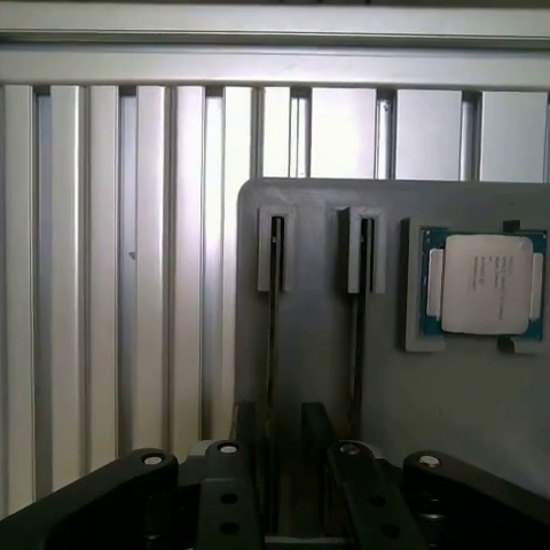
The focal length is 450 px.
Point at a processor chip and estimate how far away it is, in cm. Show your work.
Pixel: (487, 269)
Edge pixels: (484, 333), (488, 233)
Size in the image = sqrt((488 - 484)^2 + (333 - 233)^2) = 100 px
Physical size: about 4.2 cm
Depth = focal length * physical size / size in the image = 450 * 4.2 / 100 = 18.9 cm
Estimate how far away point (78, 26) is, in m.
0.203
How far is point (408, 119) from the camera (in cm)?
20.7
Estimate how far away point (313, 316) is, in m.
0.203
